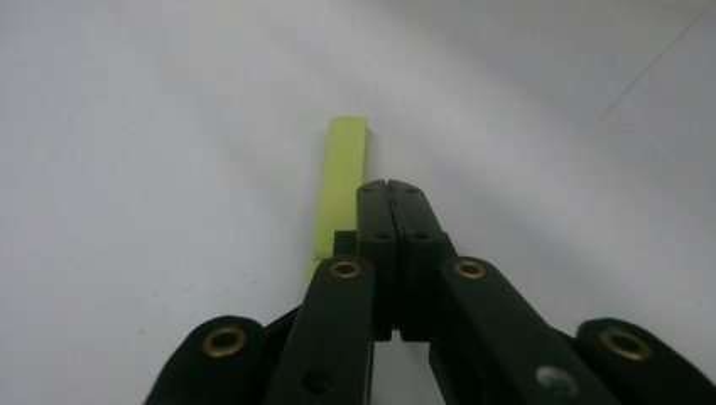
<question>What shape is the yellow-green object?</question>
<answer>It is a long, narrow rectangular bar.</answer>
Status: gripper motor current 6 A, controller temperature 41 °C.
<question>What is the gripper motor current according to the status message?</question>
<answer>The gripper motor current is 6 A.</answer>
<question>the depth at the yellow-green strip at (340,184)? I need it in inches. A rough figure will do. Number only.</question>
<answer>4</answer>
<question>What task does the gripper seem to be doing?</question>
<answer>It seems to be reaching toward or handling the yellow-green object on the white surface.</answer>
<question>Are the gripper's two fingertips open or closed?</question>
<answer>The fingertips are closed together.</answer>
